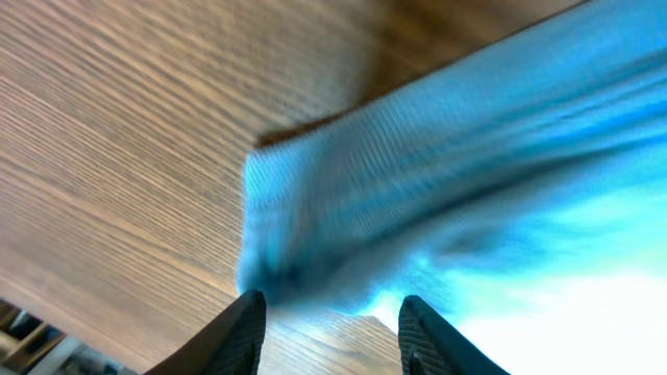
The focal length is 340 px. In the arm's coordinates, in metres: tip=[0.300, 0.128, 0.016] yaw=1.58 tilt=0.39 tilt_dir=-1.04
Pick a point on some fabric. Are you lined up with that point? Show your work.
Fabric: at (471, 198)
Where the gripper would land: (353, 257)
Gap right in the picture ≈ 0.029 m
Gap up in the picture ≈ 0.033 m
Picture right, in the arm's axes = (cos(yaw), sin(yaw)) = (cos(1.58), sin(1.58)) = (-0.009, 1.000)
Picture up, in the arm's axes = (-sin(yaw), cos(yaw)) = (-1.000, -0.009)
Move = gap right × picture right + gap up × picture up = 0.029 × (-0.009, 1.000) + 0.033 × (-1.000, -0.009) = (-0.033, 0.029) m
Goal = tip + move = (0.300, 0.128) + (-0.033, 0.029) = (0.267, 0.157) m
Distance to move = √((-0.033)² + 0.029²) = 0.044 m
Lined up (within 0.02 m)? 0.044 ≥ 0.02, so no
